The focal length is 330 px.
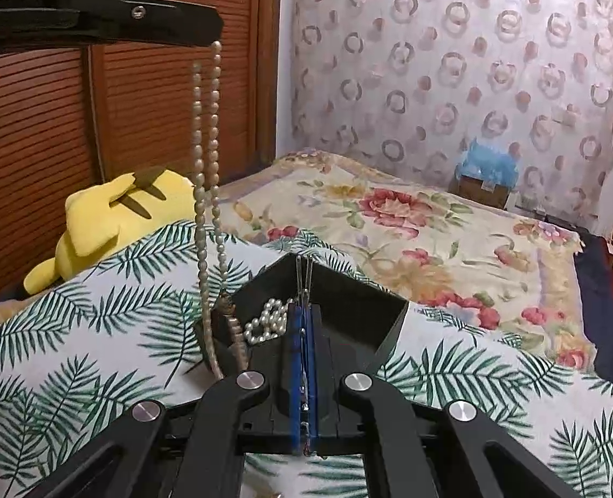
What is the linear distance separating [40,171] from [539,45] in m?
2.32

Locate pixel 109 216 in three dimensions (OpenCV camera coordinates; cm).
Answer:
(-41.8, -6.5, 61.4)

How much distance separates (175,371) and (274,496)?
0.463ft

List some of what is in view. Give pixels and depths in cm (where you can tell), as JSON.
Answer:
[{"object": "black box", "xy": [349, 300], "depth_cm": 30.4}, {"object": "cream bead necklace", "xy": [207, 193]}, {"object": "wooden louvred doors", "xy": [162, 105], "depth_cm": 91.8}, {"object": "white pearl string", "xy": [269, 320]}, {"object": "palm-leaf cloth", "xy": [89, 354], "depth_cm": 26.9}]

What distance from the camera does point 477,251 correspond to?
3.175ft

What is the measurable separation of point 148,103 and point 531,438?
3.693 ft

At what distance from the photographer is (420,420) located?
70 mm

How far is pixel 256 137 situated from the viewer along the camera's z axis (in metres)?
1.40

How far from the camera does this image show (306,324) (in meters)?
0.11

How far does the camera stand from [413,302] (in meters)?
0.75

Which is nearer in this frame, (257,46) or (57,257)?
(57,257)

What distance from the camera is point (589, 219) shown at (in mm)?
1485

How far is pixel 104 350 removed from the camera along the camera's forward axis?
27.6cm

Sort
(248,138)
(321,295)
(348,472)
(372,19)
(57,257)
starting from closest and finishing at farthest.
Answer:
(348,472)
(321,295)
(57,257)
(248,138)
(372,19)

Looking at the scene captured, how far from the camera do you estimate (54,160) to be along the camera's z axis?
688mm

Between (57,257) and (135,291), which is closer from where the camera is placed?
(135,291)

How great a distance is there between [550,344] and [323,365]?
31.79 inches

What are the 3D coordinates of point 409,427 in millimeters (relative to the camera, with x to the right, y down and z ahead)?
(22, 39, 63)
